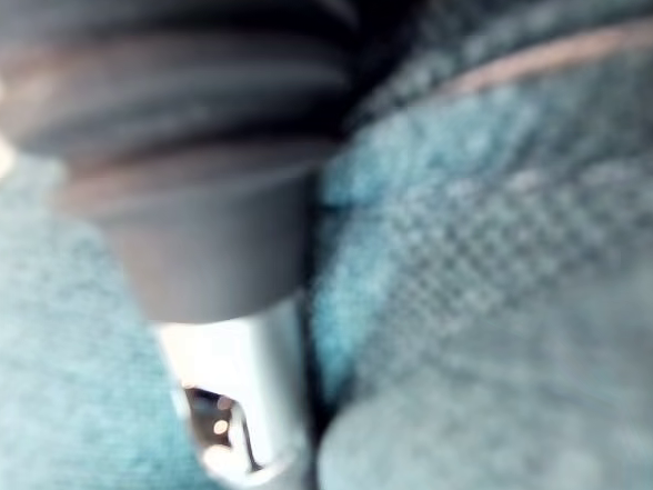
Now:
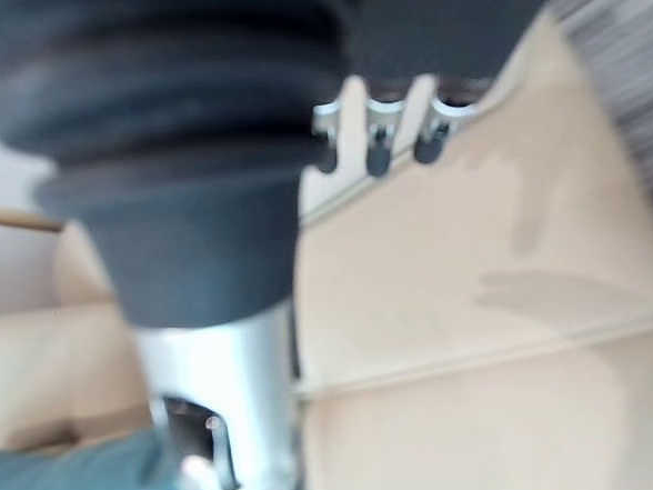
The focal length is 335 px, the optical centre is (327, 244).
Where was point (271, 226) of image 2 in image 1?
on the gripper
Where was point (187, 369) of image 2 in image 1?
on the gripper
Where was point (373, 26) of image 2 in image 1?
moved
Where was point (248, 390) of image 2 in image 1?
on the gripper
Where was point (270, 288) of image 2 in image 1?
on the gripper
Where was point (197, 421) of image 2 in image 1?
on the gripper
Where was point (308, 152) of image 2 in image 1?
on the gripper
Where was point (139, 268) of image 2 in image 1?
on the gripper
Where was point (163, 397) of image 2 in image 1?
on the gripper
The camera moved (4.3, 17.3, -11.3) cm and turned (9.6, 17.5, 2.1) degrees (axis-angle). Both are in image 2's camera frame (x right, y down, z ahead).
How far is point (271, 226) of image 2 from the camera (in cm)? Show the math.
Same point in image 1: it moves with the camera, so can't triangulate
Depth ≈ 6.1 cm
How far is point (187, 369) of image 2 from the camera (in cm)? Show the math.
Same point in image 1: it moves with the camera, so can't triangulate
Depth ≈ 7.6 cm
